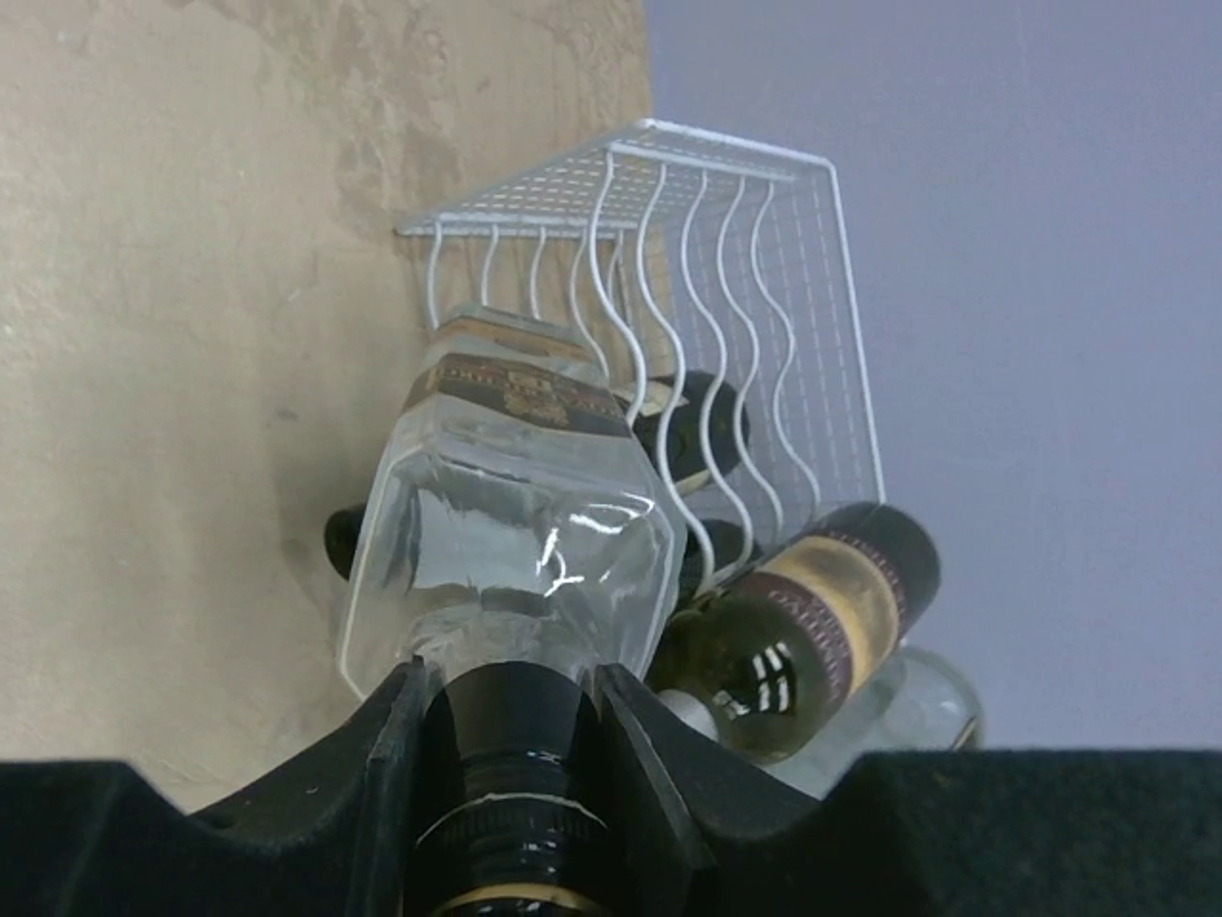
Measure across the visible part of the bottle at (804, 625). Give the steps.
True size ≈ 6.7 cm
Opposite edges: (750, 571), (862, 683)
Size in the image = sqrt((862 - 750)^2 + (683 - 571)^2) = 158 px
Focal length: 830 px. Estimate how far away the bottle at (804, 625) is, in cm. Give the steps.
Depth = focal length * true size / size in the image = 830 * 6.7 / 158 = 35.2 cm
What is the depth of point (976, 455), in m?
0.496
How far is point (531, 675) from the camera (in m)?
0.123
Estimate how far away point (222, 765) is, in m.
0.319
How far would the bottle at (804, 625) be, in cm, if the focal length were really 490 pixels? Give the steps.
Depth = focal length * true size / size in the image = 490 * 6.7 / 158 = 20.8 cm
